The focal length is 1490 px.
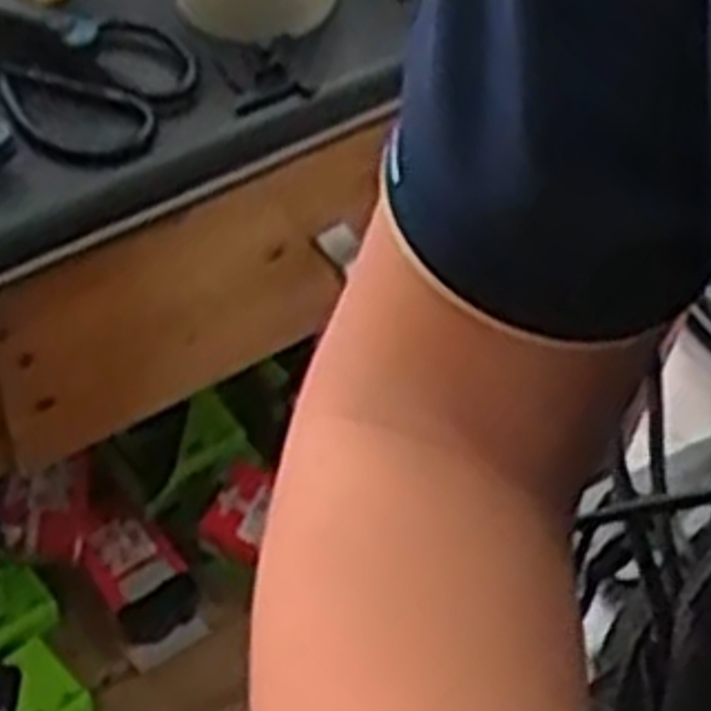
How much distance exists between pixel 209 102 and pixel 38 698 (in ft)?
2.349

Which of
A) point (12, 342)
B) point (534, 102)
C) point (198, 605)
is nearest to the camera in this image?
point (534, 102)

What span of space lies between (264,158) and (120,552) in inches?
29.36

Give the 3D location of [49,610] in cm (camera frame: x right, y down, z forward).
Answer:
(-27.1, 22.5, 130.5)

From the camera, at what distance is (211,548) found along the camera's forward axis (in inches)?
51.08

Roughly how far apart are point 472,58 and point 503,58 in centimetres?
1.3

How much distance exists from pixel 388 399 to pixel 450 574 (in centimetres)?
4.4

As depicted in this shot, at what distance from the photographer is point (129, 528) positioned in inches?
54.20

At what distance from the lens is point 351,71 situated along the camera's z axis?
2.387 ft

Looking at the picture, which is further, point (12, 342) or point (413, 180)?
point (12, 342)

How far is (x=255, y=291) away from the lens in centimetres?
82.4

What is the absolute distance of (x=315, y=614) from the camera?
0.341m

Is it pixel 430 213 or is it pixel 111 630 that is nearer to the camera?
pixel 430 213

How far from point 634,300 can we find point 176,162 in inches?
15.35

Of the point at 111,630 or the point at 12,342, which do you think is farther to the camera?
the point at 111,630

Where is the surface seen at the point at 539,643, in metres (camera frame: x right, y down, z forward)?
(0.042, 0.066, 0.343)

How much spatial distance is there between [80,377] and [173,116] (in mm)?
163

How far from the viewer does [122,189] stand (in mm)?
670

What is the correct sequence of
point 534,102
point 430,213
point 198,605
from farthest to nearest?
point 198,605
point 430,213
point 534,102

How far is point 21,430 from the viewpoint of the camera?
0.785 meters

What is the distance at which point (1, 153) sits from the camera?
0.654m

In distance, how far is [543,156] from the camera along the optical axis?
30.6 cm

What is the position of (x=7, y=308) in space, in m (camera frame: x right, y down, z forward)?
(-0.166, -0.022, 0.702)
